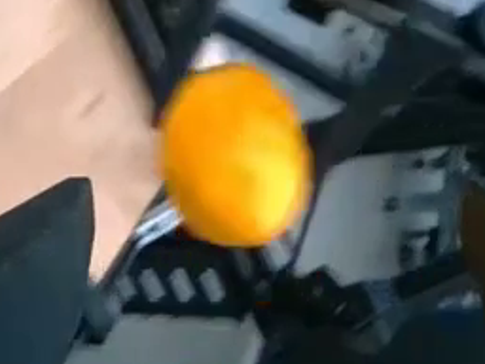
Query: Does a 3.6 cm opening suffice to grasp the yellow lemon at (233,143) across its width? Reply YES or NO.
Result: NO
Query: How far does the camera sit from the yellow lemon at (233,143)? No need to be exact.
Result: About 8 in from the camera.
